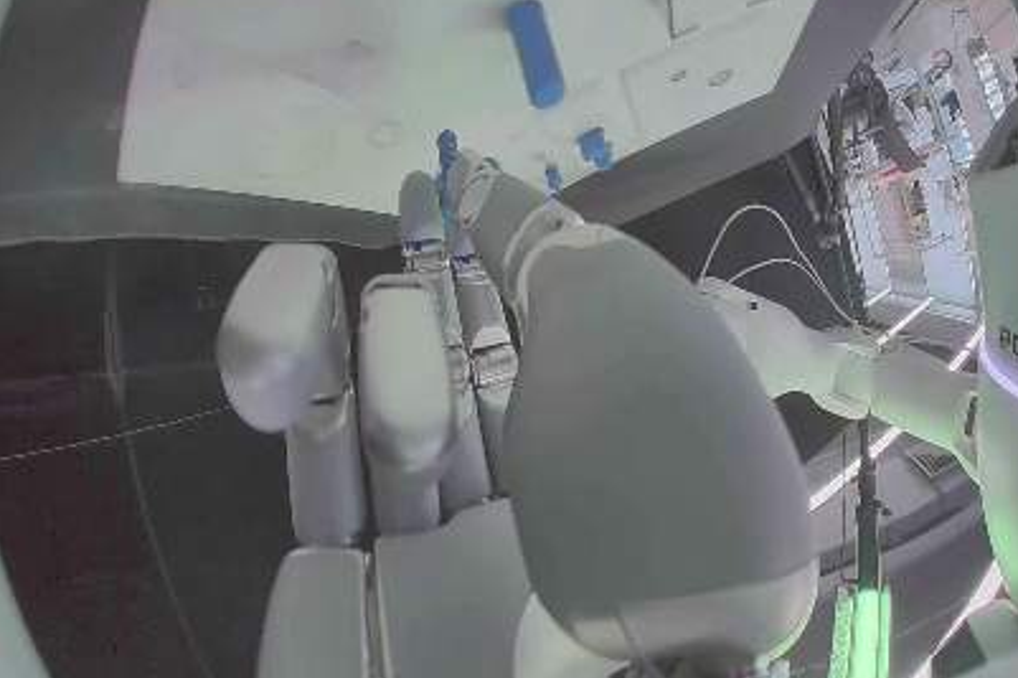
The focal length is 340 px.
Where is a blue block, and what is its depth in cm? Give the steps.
Pixel: (526, 24)
Opposite edges: (520, 0), (551, 105)
Size in the image = √((551 - 520)² + (105 - 0)²) = 109 px
Real size ≈ 4.3 cm
Distance = focal length · real size / size in the image = 340 · 4.3 / 109 = 13.4 cm
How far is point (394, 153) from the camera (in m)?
0.22
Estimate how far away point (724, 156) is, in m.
0.52
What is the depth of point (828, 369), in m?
0.41
